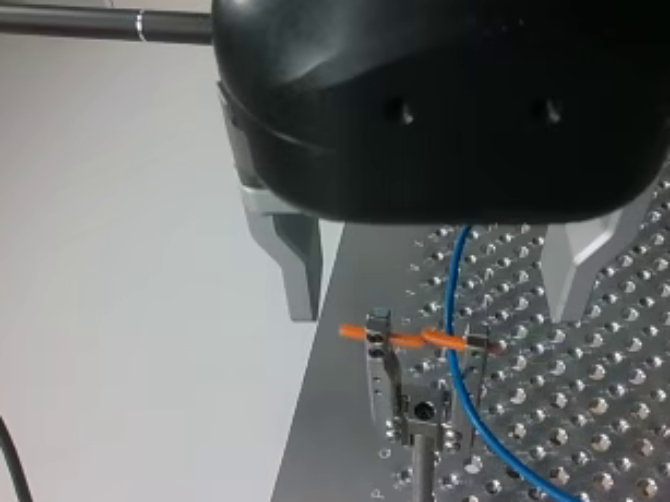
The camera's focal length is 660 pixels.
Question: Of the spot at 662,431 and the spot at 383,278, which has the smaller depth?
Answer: The spot at 662,431.

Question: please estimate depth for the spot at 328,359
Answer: About 360 mm.

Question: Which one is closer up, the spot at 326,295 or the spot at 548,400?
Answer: The spot at 548,400.

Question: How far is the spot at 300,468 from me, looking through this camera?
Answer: About 320 mm.

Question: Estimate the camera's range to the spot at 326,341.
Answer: About 367 mm.

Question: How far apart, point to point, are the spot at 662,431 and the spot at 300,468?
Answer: About 179 mm.

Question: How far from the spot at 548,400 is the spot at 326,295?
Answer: About 138 mm.

